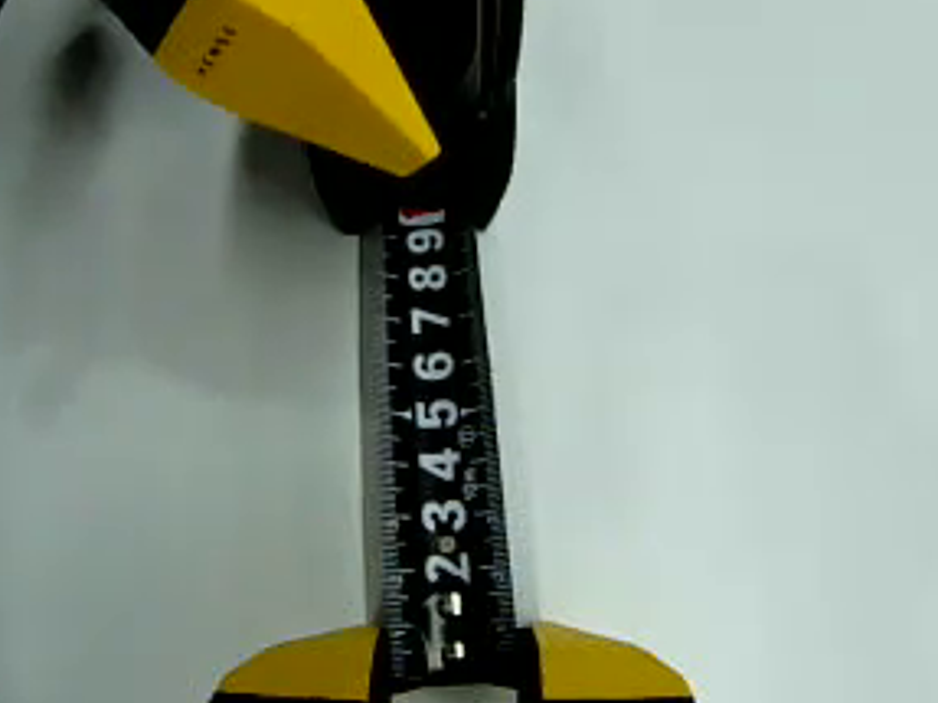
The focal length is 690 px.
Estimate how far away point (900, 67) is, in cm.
17.9
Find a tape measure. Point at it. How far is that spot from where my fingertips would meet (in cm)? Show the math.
Where the fingertips would meet: pixel (477, 596), depth ≈ 12.5 cm
Tape measure: pixel (429, 416), depth ≈ 12.2 cm
Forward = object depth − fingertip depth = 12.2 − 12.5 = -0.3 cm
Right of the fingertips ≈ -0.9 cm
Down from the fingertips ≈ -3.7 cm
Distance = √(forward² + right² + down²) = √((-0.3)² + (-0.9)² + (-3.7)²) = 3.8 cm
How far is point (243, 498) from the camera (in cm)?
13.2
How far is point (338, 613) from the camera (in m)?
0.12
